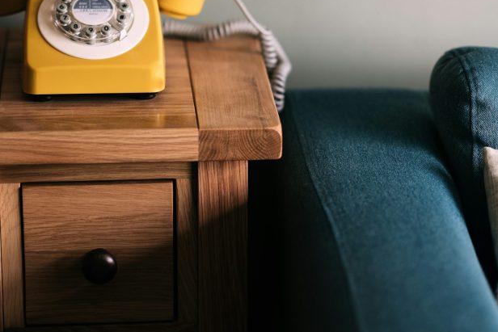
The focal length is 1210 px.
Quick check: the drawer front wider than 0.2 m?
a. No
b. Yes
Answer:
a.
